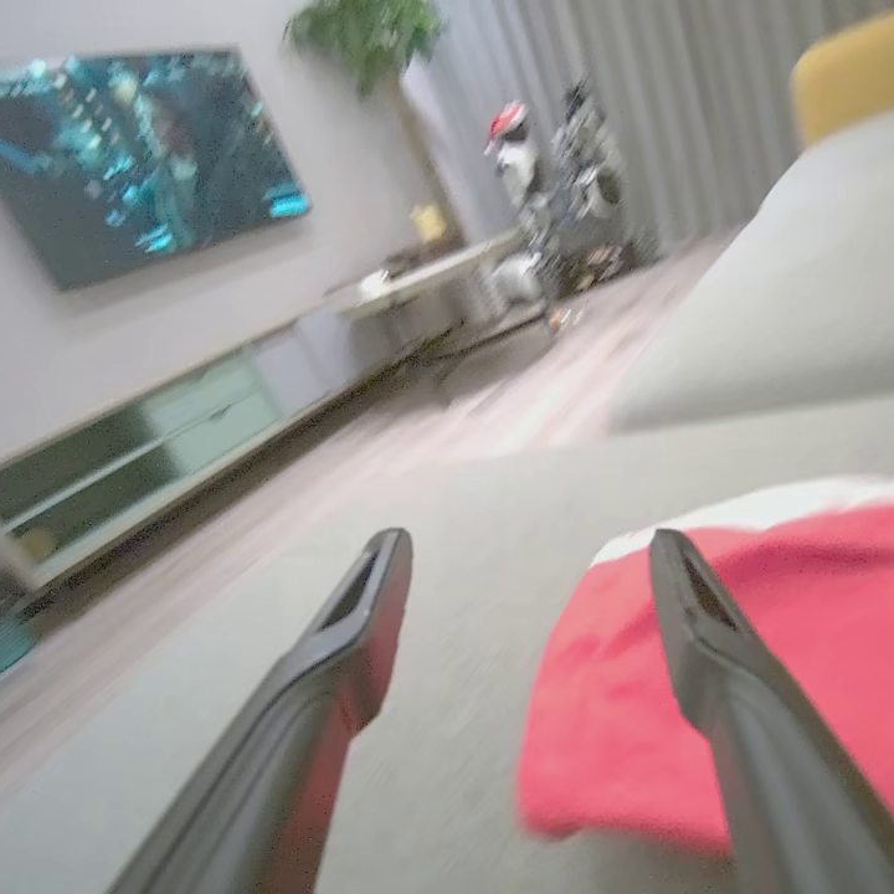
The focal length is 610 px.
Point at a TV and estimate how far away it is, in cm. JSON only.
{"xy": [126, 144], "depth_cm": 216.0}
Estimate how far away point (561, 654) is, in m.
0.221
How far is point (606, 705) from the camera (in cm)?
19.4
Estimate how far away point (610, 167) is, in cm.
322.1
